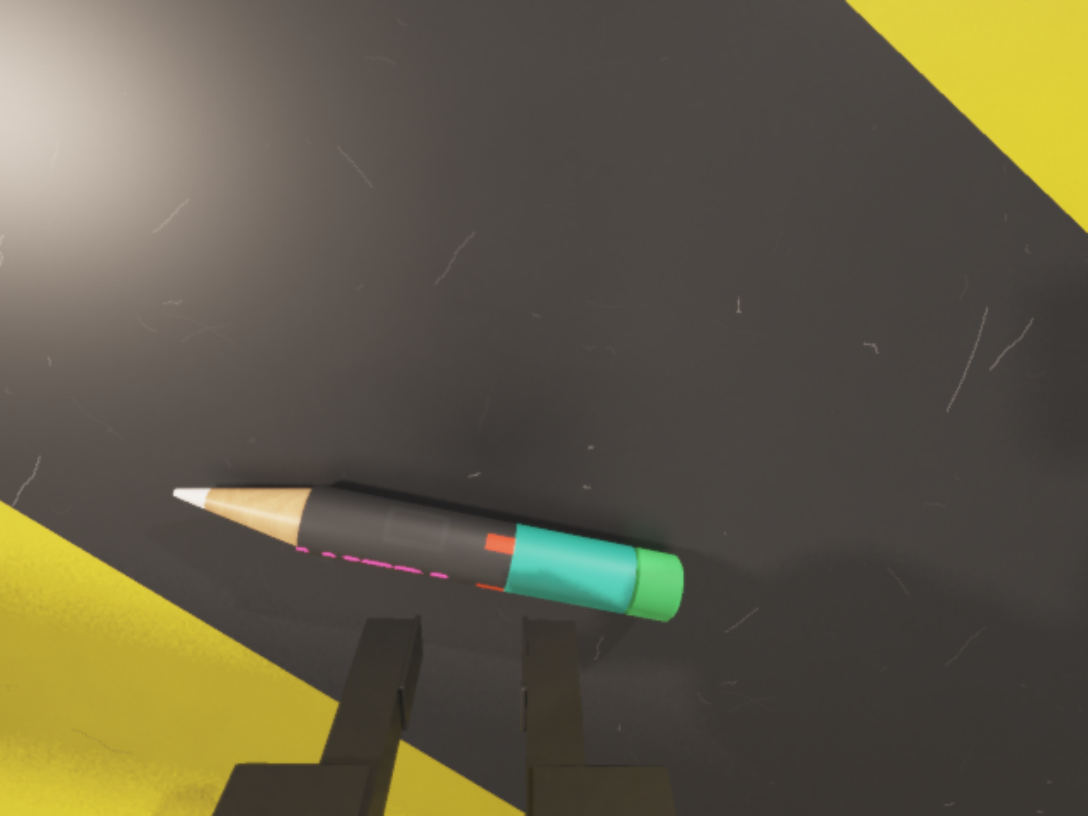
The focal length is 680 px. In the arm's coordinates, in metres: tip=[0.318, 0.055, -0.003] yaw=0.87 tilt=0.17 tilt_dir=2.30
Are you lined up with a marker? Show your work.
Marker: at (456, 548)
Spot straight below the gripper: (480, 562)
Error right in the picture ≈ -0.005 m
Error up in the picture ≈ 0.003 m
Picture right, in the arm's axes = (cos(yaw), sin(yaw)) = (cos(0.87), sin(0.87)) = (0.645, 0.764)
Picture up, in the arm's axes = (-sin(yaw), cos(yaw)) = (-0.764, 0.645)
Move = error right × picture right + error up × picture up = -0.005 × (0.645, 0.764) + 0.003 × (-0.764, 0.645) = (-0.006, -0.002) m
New position = tip + move = (0.318, 0.055) + (-0.006, -0.002) = (0.312, 0.053) m
Length of the move = √((-0.006)² + (-0.002)²) = 0.006 m
Lined up (within 0.02 m)? 0.006 < 0.02, so yes
